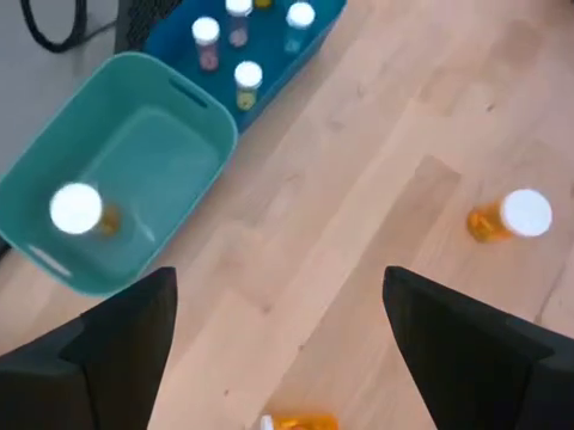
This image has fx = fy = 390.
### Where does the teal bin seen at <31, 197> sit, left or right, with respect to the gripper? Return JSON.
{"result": "left"}

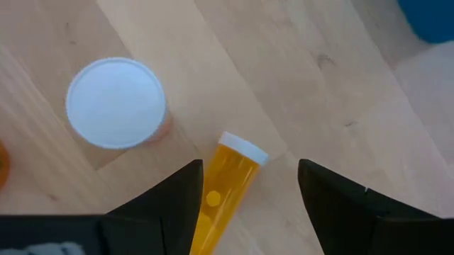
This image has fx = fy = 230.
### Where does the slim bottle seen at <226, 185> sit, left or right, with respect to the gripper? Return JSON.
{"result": "left"}

